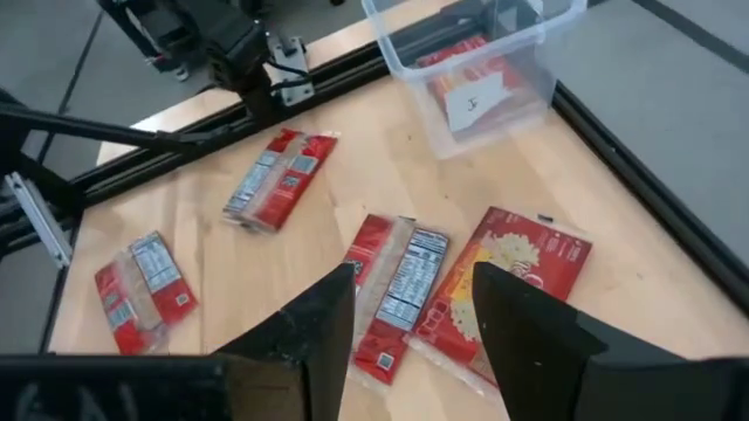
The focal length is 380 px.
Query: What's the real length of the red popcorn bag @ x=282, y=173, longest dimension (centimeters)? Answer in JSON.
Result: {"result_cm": 16.0}
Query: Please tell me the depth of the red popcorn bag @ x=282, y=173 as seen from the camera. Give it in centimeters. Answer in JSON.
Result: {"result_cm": 52.6}
